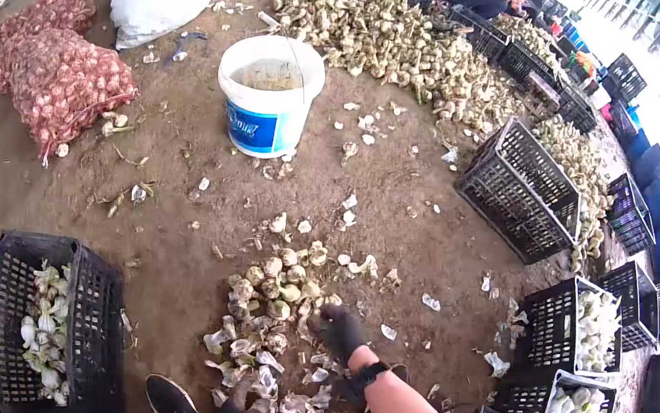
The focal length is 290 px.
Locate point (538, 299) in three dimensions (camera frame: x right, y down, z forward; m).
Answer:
(0.685, 0.314, 0.745)

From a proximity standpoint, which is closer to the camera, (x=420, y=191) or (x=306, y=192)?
(x=306, y=192)

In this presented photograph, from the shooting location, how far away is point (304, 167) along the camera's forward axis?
0.827 m

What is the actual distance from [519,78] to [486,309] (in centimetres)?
165.9

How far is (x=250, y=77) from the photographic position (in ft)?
2.488

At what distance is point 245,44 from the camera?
25.41 inches

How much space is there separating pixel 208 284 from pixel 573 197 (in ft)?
3.941

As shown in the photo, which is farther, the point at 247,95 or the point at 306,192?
the point at 306,192

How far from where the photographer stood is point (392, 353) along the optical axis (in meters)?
0.647

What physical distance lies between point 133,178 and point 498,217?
3.665 feet

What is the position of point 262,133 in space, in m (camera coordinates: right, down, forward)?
(-0.171, -0.184, 0.707)

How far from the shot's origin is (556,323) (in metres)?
0.611

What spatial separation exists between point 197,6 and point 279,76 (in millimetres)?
708

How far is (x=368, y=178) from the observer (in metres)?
0.863

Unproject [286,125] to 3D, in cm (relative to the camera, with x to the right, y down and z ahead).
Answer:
(-11.1, -20.1, 70.5)

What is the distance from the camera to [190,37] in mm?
961

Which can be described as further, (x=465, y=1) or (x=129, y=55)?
(x=465, y=1)

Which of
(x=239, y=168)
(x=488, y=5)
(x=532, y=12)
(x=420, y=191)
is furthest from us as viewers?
(x=532, y=12)

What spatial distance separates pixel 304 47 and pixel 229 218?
0.469 m

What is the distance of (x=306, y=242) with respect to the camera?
2.384 feet

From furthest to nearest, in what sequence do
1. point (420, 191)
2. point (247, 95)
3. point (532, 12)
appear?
point (532, 12), point (420, 191), point (247, 95)

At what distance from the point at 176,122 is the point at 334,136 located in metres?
0.508

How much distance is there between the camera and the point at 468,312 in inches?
28.77
